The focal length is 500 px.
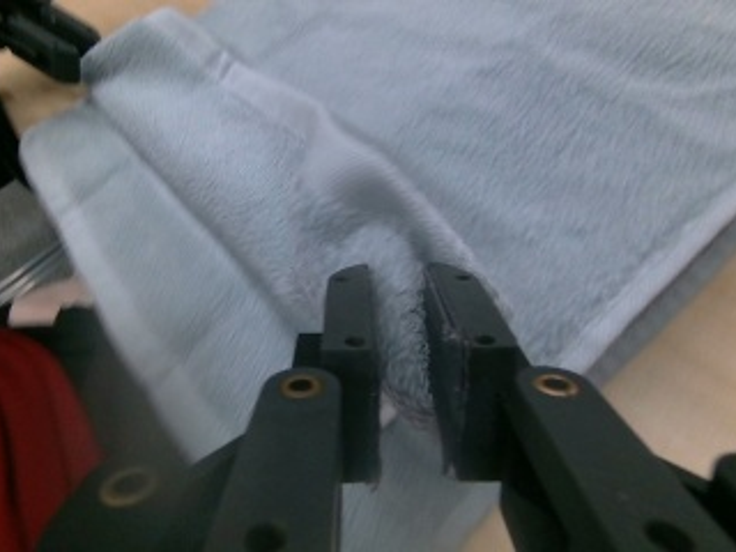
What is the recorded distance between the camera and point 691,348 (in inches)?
6.20

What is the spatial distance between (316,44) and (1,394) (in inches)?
9.25

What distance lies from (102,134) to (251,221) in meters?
0.123

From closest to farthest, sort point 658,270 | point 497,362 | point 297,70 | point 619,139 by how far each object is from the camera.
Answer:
point 497,362, point 658,270, point 619,139, point 297,70

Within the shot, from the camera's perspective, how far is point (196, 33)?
0.268 meters

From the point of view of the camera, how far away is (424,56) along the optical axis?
0.227m

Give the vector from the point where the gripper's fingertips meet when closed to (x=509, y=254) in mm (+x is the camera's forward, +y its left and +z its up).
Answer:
(55, -41, 14)

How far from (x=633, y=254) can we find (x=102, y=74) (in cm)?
28.1

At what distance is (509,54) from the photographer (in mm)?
214

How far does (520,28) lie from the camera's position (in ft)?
0.722

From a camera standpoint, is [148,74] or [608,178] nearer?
[608,178]

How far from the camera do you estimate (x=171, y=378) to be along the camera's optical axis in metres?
0.167

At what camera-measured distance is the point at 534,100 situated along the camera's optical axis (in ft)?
0.653

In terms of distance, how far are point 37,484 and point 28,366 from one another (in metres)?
0.068

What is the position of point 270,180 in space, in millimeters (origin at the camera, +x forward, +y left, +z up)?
(197, 39, 38)

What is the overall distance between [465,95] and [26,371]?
0.253 metres

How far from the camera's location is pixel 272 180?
197 mm

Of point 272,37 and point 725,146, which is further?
point 272,37

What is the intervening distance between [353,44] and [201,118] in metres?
0.082

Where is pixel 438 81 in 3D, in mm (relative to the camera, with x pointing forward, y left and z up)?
(217, -30, 84)

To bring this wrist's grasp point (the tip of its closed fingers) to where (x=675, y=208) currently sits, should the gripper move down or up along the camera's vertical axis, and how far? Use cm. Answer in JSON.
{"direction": "up", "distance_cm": 2.8}

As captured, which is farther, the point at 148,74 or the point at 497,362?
the point at 148,74

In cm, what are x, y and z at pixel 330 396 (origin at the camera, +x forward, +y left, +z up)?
(6.7, 0.5, -1.6)

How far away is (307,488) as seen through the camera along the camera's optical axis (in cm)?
5.1

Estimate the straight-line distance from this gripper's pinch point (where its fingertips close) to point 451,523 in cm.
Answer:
6.6

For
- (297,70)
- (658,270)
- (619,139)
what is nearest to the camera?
(658,270)

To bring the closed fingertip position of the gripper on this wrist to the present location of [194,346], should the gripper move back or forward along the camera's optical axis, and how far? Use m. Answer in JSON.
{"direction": "forward", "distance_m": 0.056}
